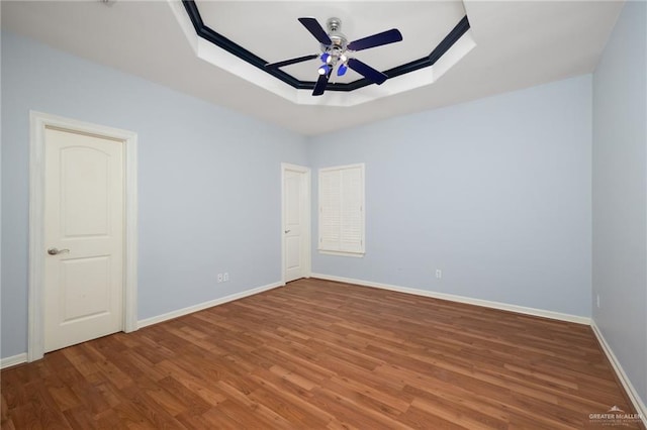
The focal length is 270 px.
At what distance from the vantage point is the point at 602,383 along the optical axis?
2051 millimetres

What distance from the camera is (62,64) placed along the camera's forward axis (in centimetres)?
262

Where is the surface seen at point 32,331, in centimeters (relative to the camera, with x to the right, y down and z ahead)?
(-258, 104, 241)

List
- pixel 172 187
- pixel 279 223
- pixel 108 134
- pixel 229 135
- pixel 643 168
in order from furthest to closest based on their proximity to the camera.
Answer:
pixel 279 223, pixel 229 135, pixel 172 187, pixel 108 134, pixel 643 168

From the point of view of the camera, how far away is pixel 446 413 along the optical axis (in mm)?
1754

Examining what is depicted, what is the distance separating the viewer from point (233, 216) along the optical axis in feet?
13.7

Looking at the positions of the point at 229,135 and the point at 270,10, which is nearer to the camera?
the point at 270,10

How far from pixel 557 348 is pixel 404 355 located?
1482mm

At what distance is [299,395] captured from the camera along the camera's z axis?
194cm

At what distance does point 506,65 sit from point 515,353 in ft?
9.62

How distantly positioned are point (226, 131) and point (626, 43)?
4.26 m

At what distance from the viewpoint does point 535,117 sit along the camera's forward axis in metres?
3.39

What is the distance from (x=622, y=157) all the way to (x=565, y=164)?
3.96 feet

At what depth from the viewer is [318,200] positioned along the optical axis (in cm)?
548

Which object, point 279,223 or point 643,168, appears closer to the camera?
point 643,168

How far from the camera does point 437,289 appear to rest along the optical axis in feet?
13.5

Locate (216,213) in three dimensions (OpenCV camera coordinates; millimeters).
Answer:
(-1555, -22, 3953)

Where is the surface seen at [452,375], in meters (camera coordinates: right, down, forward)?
(1.03, 1.29, 2.16)

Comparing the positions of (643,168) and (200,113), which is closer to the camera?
(643,168)

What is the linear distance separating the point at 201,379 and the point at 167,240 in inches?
73.2

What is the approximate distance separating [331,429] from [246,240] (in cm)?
316

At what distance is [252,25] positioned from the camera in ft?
8.75

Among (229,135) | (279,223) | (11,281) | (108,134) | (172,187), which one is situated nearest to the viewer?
(11,281)
